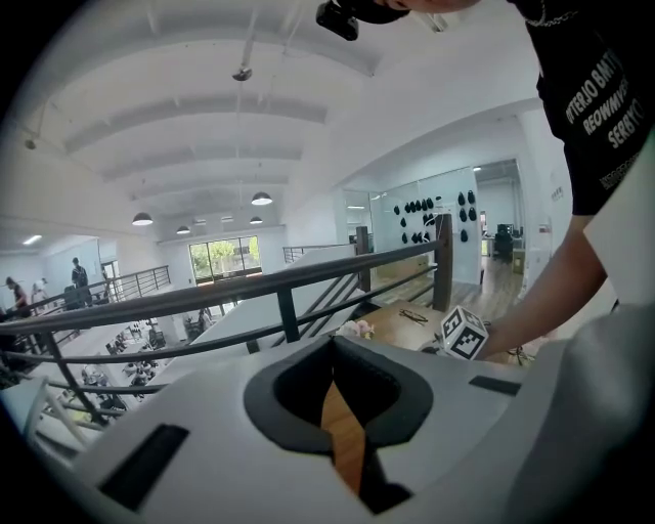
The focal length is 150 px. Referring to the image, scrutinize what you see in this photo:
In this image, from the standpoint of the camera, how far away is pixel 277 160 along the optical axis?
3664mm

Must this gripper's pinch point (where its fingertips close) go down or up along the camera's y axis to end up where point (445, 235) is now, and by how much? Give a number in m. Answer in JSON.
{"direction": "up", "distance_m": 0.313}

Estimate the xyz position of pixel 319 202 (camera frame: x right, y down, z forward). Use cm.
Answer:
(-25.0, -150.2, 376.0)

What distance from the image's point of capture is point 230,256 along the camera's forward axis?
526.0 centimetres

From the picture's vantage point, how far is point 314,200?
3952mm

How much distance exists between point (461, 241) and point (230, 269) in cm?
705.0

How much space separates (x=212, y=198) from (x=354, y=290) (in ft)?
17.718

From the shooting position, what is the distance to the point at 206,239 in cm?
451.6

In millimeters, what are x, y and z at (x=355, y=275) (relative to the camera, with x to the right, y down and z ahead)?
(445, 249, 2624)

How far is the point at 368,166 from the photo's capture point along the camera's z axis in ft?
6.744

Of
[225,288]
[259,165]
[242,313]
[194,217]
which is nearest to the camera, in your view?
[225,288]

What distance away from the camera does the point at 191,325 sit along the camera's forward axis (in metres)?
5.266

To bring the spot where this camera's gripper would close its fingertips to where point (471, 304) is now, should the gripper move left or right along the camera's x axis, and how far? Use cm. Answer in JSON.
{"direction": "right", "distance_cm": 210.5}

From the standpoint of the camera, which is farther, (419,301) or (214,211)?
(214,211)

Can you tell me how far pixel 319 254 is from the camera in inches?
91.00

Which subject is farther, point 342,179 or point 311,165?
point 311,165

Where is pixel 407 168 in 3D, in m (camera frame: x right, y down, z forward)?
(1.486, -1.775, 2.503)

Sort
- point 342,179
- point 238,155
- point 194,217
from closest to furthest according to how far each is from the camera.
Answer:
point 342,179 → point 238,155 → point 194,217

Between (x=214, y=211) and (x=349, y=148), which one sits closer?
(x=349, y=148)

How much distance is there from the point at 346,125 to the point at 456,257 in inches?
130.54

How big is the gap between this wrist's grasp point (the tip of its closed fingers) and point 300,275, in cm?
53.3

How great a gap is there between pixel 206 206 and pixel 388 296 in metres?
6.048

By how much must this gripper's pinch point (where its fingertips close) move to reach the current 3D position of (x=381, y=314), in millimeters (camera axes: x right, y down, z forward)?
(246, 210, 609)

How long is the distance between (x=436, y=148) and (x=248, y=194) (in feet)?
18.110

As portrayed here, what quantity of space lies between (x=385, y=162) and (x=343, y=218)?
1.721 metres

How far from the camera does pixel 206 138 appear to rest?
2.232 metres

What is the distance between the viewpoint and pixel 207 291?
0.460 meters
